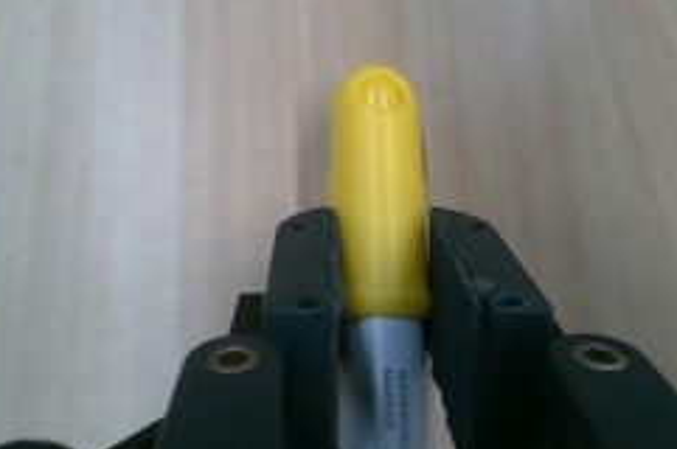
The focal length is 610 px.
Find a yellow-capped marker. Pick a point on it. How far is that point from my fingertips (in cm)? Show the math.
Where the fingertips would meet: pixel (378, 263), depth ~ 11.2 cm
Yellow-capped marker: pixel (377, 181), depth ~ 9.5 cm
Forward = object depth - fingertip depth = 9.5 - 11.2 = -1.7 cm
Right of the fingertips ~ -0.1 cm
Down from the fingertips ~ -1.4 cm
Total distance = sqrt(forward**2 + right**2 + down**2) = sqrt((-1.7)**2 + (-0.1)**2 + (-1.4)**2) = 2.2 cm
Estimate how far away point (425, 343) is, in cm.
9.1
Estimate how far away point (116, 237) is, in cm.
11.3
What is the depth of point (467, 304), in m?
0.076
